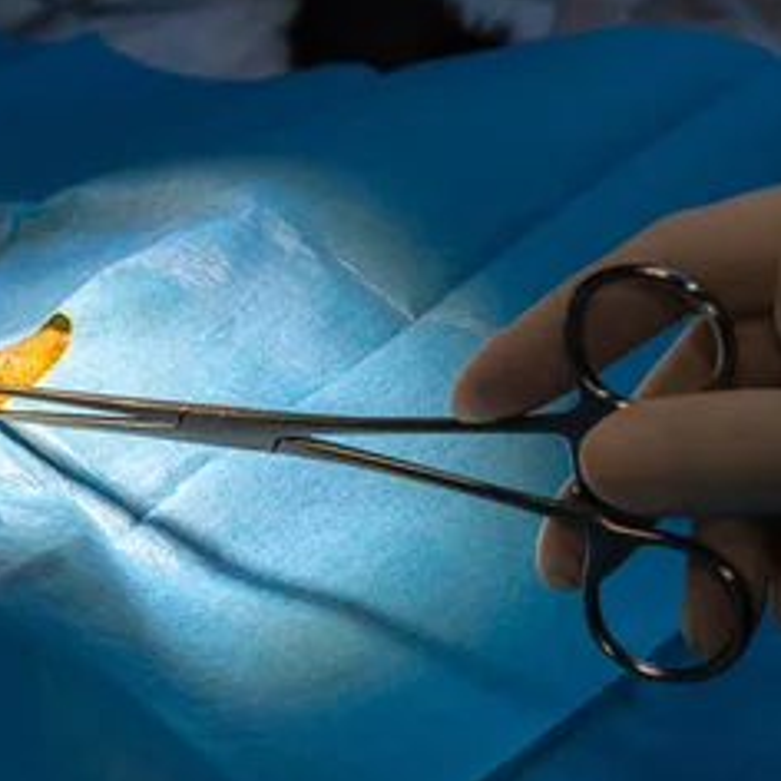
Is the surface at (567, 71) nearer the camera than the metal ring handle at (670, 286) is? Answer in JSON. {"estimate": false}
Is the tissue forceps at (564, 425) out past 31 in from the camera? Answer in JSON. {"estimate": false}
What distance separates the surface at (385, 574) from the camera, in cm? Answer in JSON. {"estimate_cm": 55.6}
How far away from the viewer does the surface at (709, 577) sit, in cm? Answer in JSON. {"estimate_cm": 50.2}
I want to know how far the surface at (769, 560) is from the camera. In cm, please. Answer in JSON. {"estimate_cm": 50.6}
